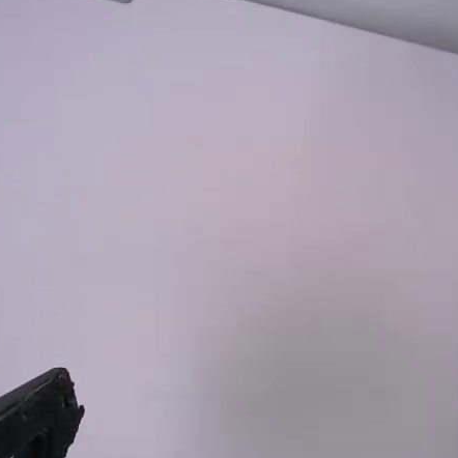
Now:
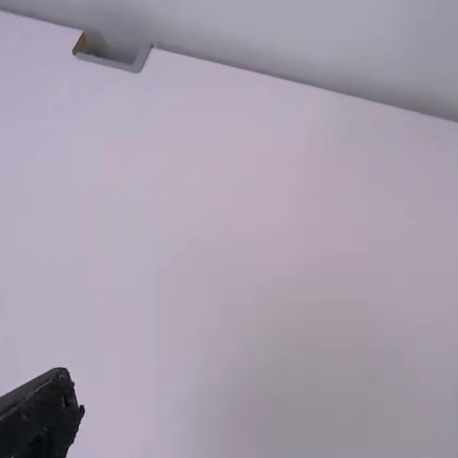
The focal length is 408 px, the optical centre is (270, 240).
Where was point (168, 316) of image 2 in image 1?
[166, 260]
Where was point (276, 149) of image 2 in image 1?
[278, 87]
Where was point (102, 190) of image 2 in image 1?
[94, 130]
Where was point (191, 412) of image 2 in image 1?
[192, 356]
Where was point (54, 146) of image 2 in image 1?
[41, 83]
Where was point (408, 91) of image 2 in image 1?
[421, 24]
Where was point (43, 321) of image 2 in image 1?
[37, 266]
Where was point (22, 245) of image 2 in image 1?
[12, 187]
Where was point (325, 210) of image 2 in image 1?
[330, 152]
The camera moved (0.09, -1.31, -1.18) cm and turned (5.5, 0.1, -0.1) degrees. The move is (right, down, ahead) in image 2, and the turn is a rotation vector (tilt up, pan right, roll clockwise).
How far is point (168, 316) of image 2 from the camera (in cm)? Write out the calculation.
Match in image 1: (166, 260)
Lens distortion: small
With the camera's turn undone = (166, 260) rotated by (-5.5, -0.1, 0.1) degrees = (164, 299)
Parallax in y = 299 − 316 = -17 px
Pixels from centre = 299 − 240 = 59 px
Depth = (focal length × move down − pixels from centre × move ahead) ÷ parallax = (408 × (-1.31) − 59 × (-1.18)) ÷ (-17) = (-534.48 − (-69.62)) ÷ (-17) = -464.86 ÷ (-17) = 27.3 cm
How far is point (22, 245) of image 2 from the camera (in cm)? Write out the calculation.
Match in image 1: (12, 187)
Lens distortion: small
With the camera's turn undone = (12, 187) rotated by (-5.5, -0.1, 0.1) degrees = (13, 226)
Parallax in y = 226 − 245 = -19 px
Pixels from centre = 226 − 240 = -14 px
Depth = (focal length × move down − pixels from centre × move ahead) ÷ parallax = (408 × (-1.31) − (-14) × (-1.18)) ÷ (-19) = (-534.48 − 16.52) ÷ (-19) = -551 ÷ (-19) = 29.0 cm
